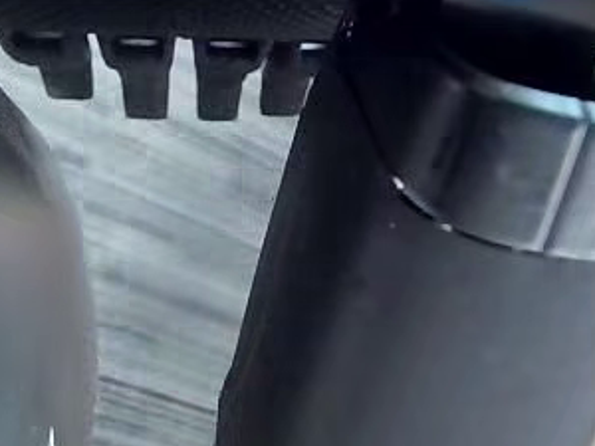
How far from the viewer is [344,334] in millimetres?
53

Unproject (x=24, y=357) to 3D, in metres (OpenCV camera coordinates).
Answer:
(-0.042, 0.021, 0.089)

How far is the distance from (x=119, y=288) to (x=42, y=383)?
0.536 metres

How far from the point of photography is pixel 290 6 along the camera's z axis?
0.227ft

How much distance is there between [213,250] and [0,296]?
58.2cm

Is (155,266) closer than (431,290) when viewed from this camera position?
No

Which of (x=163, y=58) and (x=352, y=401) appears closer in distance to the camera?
(x=352, y=401)

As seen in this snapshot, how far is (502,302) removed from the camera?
4.9 cm

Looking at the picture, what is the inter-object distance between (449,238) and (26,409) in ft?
0.241

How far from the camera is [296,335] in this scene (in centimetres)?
5.7

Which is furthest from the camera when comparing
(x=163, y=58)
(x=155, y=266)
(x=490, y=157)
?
(x=155, y=266)

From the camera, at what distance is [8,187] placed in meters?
0.087

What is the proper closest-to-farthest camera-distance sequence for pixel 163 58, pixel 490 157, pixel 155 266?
pixel 490 157 < pixel 163 58 < pixel 155 266

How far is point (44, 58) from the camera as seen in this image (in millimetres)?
100

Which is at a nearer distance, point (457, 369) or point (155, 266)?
point (457, 369)

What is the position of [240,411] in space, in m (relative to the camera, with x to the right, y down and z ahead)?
(-0.006, 0.020, 0.065)

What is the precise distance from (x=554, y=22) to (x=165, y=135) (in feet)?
2.055

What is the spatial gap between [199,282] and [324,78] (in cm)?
61.2

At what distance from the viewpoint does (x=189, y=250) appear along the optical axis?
2.127 feet

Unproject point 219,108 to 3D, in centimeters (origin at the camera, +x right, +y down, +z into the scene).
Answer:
(-1.8, -2.6, 13.4)

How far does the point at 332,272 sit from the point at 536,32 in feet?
0.084

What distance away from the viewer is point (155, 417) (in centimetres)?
61.5

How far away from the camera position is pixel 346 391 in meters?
0.054
